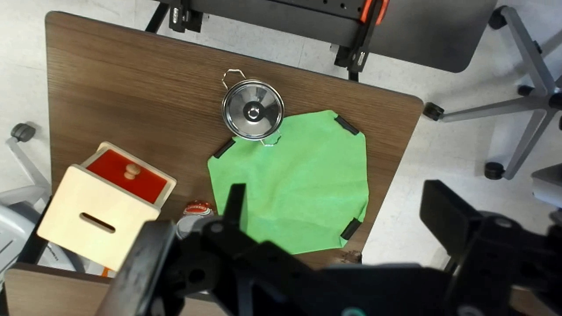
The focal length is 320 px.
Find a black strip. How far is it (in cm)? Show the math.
Position in the image: (346, 125)
Edges: (336, 117), (357, 134)
Apparent span = √((357 − 336)² + (134 − 117)²) = 27 px
Physical span ≈ 4.9 cm
Depth = focal length × physical span / apparent span = 320 × 4.9 / 27 = 58.1 cm
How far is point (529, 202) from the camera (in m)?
1.46
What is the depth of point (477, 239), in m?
0.11
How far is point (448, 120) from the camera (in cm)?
126.0
